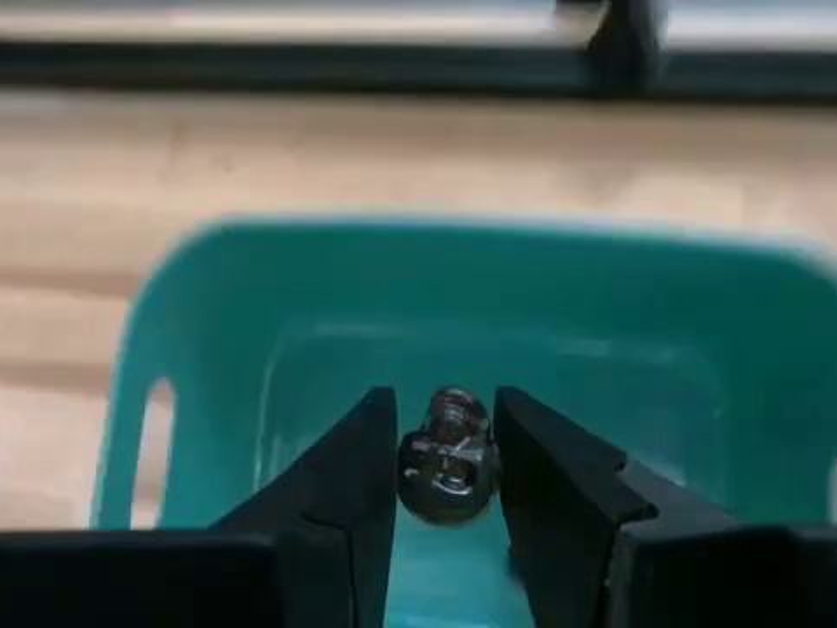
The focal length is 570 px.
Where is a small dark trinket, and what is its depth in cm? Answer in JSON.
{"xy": [445, 457], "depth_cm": 9.1}
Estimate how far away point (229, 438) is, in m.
0.21
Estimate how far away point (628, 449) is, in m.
0.20
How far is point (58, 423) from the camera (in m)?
0.24
